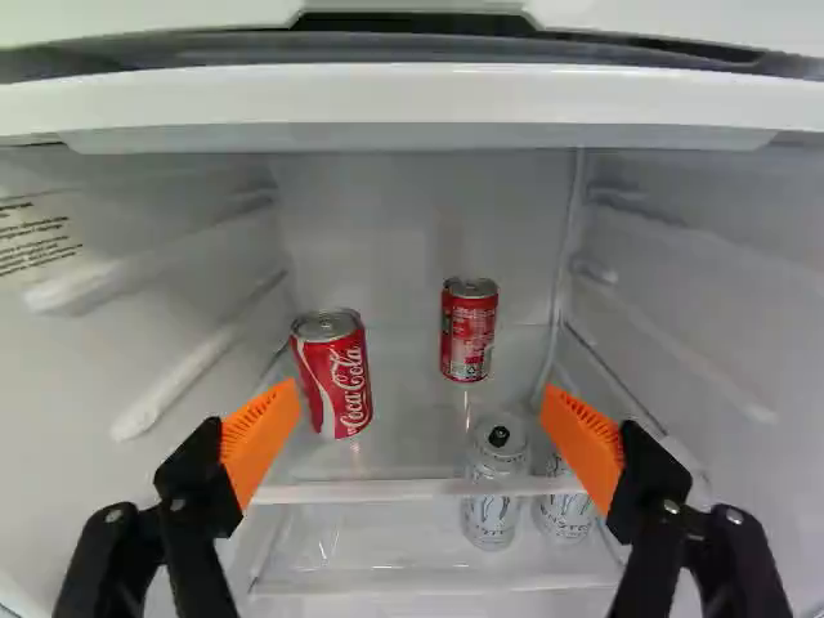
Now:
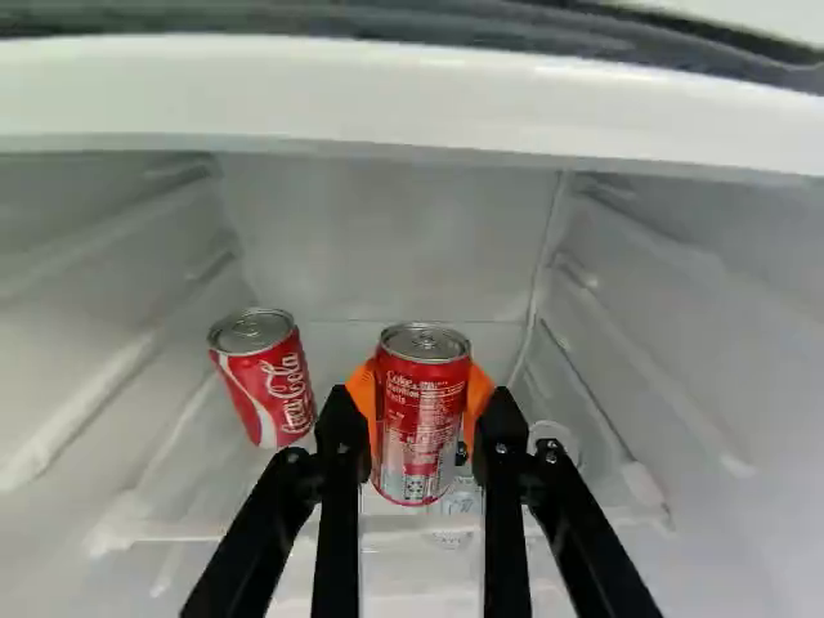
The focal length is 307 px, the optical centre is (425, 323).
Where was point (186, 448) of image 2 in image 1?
hidden
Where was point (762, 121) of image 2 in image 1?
[711, 94]
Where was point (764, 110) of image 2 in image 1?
[710, 87]
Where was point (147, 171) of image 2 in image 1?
[231, 195]
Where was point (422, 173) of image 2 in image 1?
[450, 192]
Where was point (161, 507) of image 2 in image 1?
hidden
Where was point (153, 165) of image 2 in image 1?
[235, 190]
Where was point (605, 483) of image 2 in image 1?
hidden
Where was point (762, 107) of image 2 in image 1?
[709, 85]
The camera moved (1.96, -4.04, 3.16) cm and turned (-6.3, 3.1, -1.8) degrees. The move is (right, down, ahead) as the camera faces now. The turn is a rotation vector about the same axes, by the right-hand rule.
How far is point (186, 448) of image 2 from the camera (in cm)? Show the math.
In image 1: hidden, so can't triangulate
Depth ≈ 26.7 cm
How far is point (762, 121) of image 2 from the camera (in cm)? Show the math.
In image 1: (711, 94)
Lens distortion: too large to triangulate
Depth ≈ 6.3 cm
